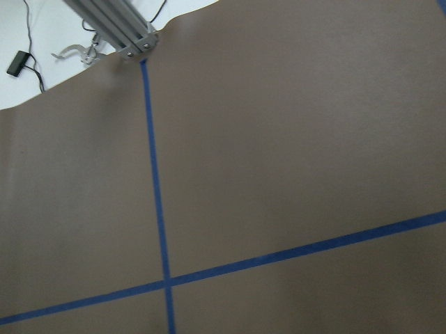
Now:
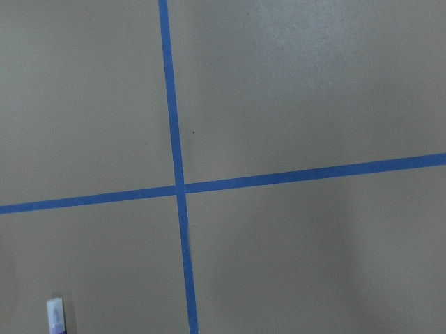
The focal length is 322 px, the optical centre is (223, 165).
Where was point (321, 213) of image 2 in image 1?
out of view
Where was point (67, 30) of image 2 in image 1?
[331, 70]
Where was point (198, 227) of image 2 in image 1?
out of view
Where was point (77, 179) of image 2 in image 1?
[379, 206]
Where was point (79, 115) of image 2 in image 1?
[365, 141]
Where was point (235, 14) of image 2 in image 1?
out of view
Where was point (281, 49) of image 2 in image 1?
out of view
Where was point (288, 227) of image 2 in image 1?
out of view
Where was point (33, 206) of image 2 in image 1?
[326, 244]
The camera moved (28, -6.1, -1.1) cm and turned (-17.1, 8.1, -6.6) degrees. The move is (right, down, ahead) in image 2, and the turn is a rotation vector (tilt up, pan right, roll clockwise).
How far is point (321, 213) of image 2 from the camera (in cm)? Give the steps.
Match in image 1: out of view, so can't triangulate
Depth ~ 30.3 cm
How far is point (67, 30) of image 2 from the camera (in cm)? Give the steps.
Match in image 1: (331, 70)
Lens distortion: small
Corrected for the turn = (331, 70) rotated by (17.1, -8.1, 6.6) degrees = (310, -29)
Shift in x = 310 - 67 = 243 px
Pixels from centre = 310 - 223 = 87 px
Depth = (focal length * move right - pixels from centre * move ahead) / shift = (322 * 28 - 87 * (-1.1)) / 243 = (9016 - (-95.7)) / 243 = 9111.7 / 243 = 37.5 cm
